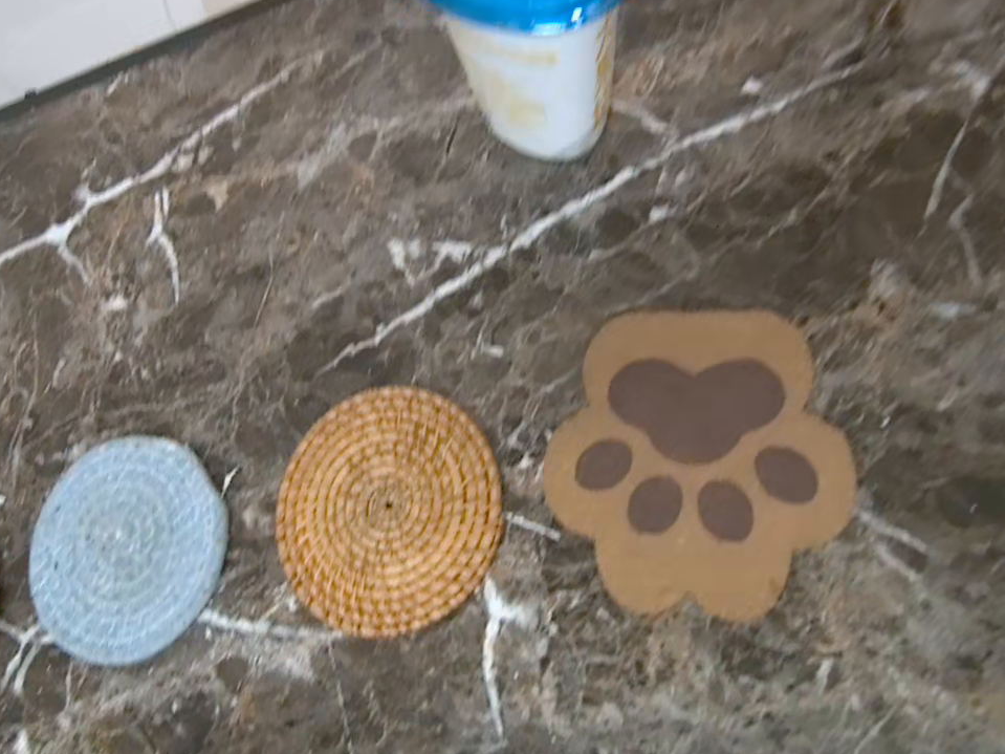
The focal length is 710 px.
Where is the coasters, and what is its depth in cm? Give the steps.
Location: (389, 511)
Edge pixels: (382, 387), (396, 637)
Apparent size = sqrt((396 - 382)**2 + (637 - 387)**2) = 250 px
Actual size ~ 10.6 cm
Depth = focal length * actual size / apparent size = 710 * 10.6 / 250 = 30.1 cm
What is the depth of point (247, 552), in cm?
33.2
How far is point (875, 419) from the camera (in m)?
0.277
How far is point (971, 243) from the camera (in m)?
0.283
